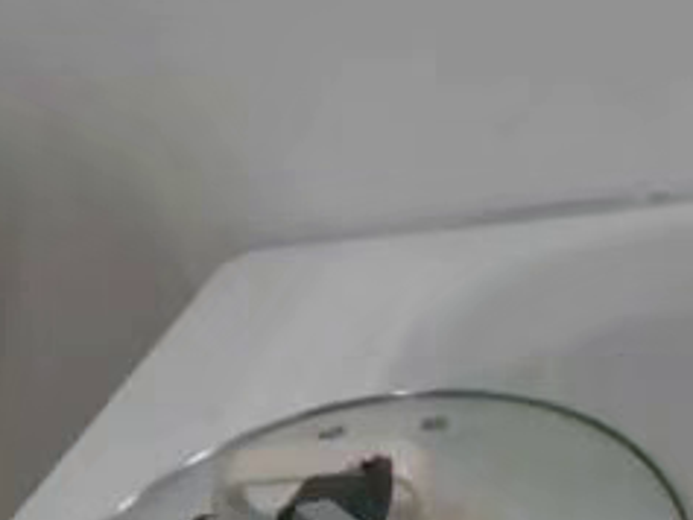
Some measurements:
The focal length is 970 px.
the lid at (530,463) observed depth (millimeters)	445
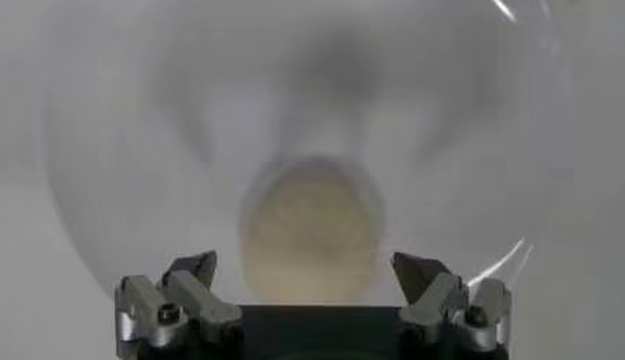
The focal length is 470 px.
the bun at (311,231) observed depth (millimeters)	292
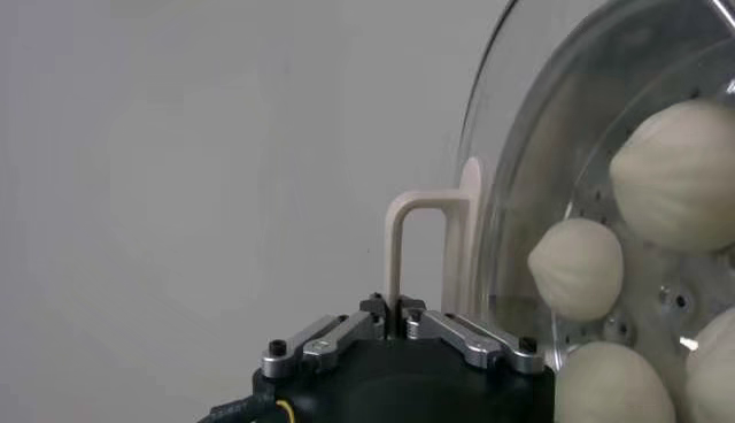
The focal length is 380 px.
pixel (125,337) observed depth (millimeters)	551
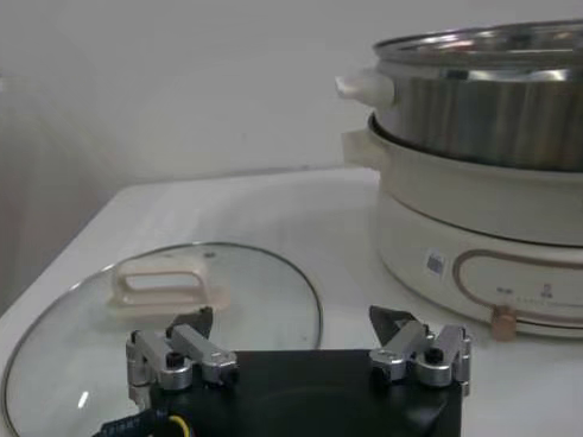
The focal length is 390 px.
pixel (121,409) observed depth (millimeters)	285
